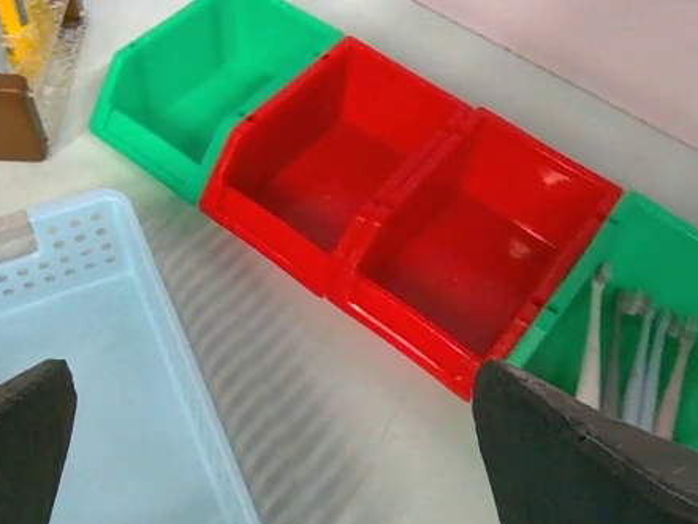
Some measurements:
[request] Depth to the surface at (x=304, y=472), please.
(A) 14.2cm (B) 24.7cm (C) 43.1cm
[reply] (C)
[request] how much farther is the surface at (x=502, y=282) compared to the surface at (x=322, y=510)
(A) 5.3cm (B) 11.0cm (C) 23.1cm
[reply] (B)
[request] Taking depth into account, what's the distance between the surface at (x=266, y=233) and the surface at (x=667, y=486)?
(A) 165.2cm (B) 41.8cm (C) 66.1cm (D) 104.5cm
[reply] (B)
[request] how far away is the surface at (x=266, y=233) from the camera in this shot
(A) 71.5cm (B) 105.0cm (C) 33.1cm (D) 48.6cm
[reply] (D)
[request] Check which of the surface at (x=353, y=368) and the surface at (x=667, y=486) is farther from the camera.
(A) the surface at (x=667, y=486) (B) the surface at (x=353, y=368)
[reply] (B)
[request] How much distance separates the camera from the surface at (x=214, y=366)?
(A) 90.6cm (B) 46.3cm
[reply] (B)
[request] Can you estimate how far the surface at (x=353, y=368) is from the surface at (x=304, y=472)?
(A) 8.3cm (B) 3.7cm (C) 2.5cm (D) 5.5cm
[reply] (A)
